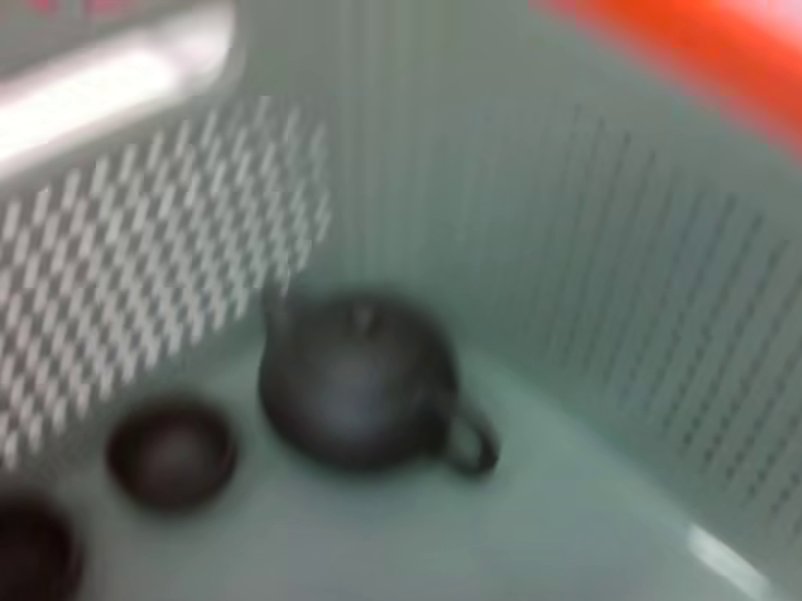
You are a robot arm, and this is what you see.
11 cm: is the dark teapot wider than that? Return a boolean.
false

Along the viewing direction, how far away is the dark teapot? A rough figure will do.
35 cm

